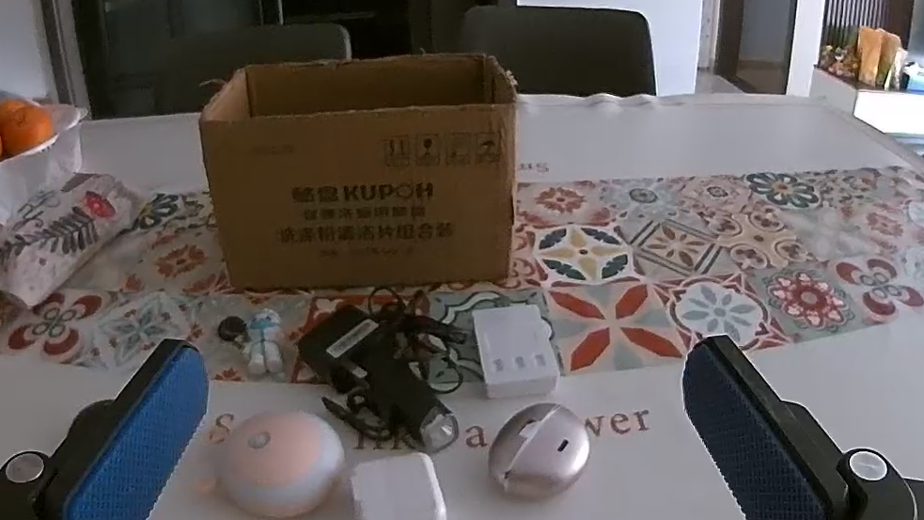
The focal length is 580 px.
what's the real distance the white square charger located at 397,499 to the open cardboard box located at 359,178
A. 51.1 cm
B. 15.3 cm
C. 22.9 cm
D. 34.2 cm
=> C
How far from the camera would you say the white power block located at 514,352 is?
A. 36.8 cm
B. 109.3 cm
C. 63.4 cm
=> A
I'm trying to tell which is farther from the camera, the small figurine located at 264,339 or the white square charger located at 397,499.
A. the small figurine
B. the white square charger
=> A
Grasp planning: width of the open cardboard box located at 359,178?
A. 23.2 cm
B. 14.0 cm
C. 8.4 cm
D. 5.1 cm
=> A
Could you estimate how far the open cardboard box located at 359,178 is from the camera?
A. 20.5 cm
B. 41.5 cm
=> B
